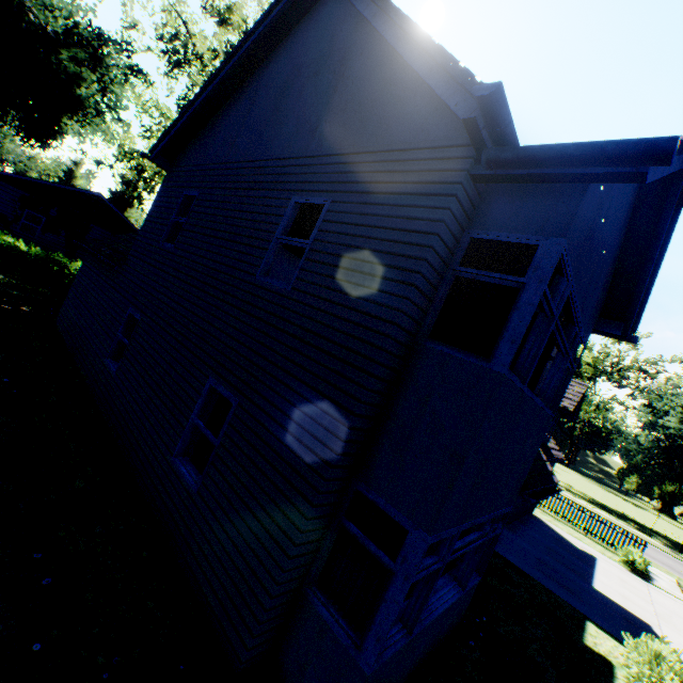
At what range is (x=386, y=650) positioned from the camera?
156 inches

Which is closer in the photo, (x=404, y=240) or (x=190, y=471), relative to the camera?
(x=404, y=240)

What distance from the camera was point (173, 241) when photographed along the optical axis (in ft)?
37.0

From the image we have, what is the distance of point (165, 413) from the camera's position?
6.58 metres

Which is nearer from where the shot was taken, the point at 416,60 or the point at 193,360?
the point at 416,60

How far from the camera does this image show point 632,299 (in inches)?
254

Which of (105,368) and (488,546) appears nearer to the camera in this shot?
(488,546)

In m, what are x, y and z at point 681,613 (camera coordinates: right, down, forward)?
(13.37, 10.68, 13.43)

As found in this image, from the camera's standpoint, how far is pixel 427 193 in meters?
4.28

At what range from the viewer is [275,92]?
7.69 meters

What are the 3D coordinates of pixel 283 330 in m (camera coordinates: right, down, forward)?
(-0.89, -0.17, 5.20)

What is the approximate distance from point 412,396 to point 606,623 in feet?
37.0

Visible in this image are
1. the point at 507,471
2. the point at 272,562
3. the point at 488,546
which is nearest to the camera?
the point at 272,562

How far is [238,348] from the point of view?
576 centimetres

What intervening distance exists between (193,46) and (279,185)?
29963 mm

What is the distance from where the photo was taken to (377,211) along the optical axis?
472 centimetres

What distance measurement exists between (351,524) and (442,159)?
4.70 meters

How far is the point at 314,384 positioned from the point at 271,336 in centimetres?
127

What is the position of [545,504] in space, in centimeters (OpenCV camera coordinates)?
(1274, 1015, 2130)

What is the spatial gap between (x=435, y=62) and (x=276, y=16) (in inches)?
235

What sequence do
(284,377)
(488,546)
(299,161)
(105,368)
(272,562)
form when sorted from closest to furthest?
1. (272,562)
2. (284,377)
3. (299,161)
4. (488,546)
5. (105,368)

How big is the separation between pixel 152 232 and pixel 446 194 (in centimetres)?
910

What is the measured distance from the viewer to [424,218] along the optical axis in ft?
13.8
